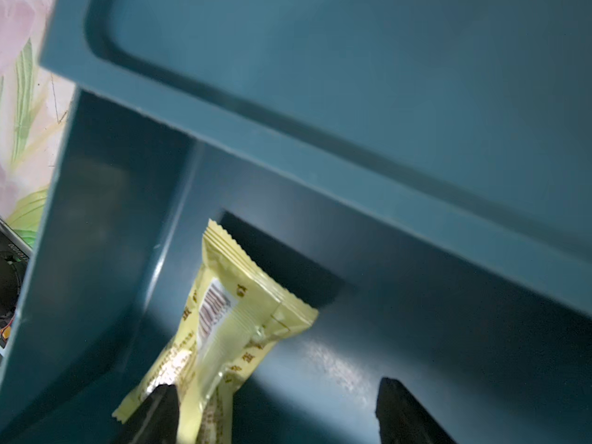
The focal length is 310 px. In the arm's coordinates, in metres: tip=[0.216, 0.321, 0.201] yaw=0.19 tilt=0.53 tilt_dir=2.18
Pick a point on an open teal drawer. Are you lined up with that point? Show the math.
Open teal drawer: pixel (82, 237)
Spot straight below the gripper: (295, 356)
Offset right in the image ≈ -0.060 m
Offset up in the image ≈ 0.046 m
Image right, in the arm's axes = (cos(yaw), sin(yaw)) = (cos(0.19), sin(0.19)) = (0.982, 0.189)
Image up, in the arm's axes = (-sin(yaw), cos(yaw)) = (-0.189, 0.982)
Move = offset right × image right + offset up × image up = -0.060 × (0.982, 0.189) + 0.046 × (-0.189, 0.982) = (-0.068, 0.034) m
New position = tip + move = (0.216, 0.321) + (-0.068, 0.034) = (0.148, 0.355) m
Distance to move = √((-0.068)² + 0.034²) = 0.076 m
Lined up (within 0.02 m)? 0.076 ≥ 0.02, so no
